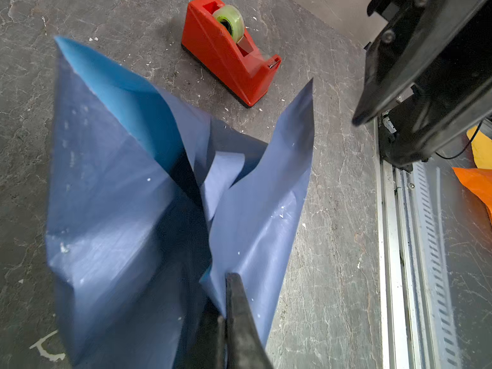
The lateral correction needed for the red tape dispenser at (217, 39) is to the left.
For the arm to point straight at the red tape dispenser, its up/down shift in the gripper's own frame is 11 centimeters up.
Projected onto the approach axis, the distance from the fingertips to the red tape dispenser comes to 29 centimeters.
